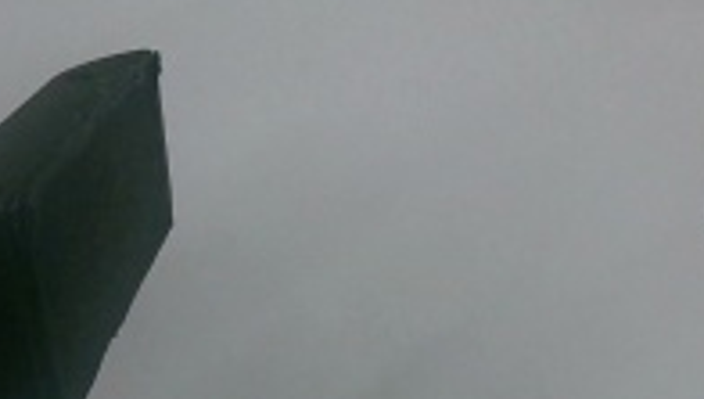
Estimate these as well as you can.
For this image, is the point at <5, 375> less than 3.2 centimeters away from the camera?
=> No.
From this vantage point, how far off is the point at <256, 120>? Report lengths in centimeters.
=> The depth is 22.1 centimeters.
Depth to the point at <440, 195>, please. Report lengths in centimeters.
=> 21.5 centimeters.
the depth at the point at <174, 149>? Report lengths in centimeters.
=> Somewhere near 21.2 centimeters.
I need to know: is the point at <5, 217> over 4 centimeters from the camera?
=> Yes.
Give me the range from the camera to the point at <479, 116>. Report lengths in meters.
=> 0.233 meters or so.
